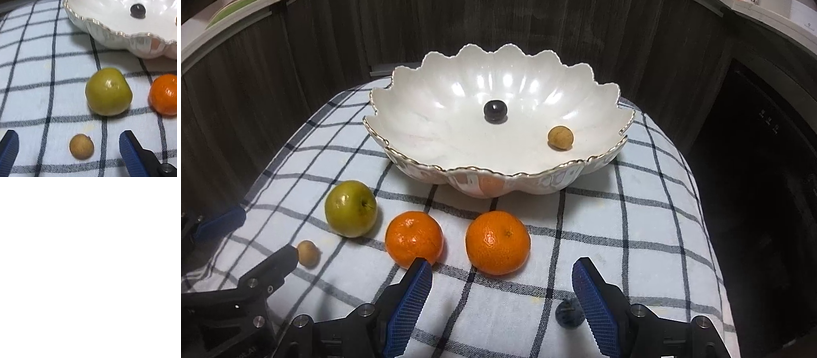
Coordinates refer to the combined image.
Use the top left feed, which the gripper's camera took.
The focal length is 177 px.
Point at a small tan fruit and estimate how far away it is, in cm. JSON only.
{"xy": [81, 147], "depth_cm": 14.9}
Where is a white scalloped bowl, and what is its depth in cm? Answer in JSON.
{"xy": [145, 47], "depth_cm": 17.4}
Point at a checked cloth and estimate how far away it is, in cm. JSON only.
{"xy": [25, 76], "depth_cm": 23.8}
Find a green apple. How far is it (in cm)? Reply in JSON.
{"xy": [108, 91], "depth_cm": 15.8}
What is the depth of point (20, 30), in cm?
32.1
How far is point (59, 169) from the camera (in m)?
0.153
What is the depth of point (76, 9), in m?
0.274
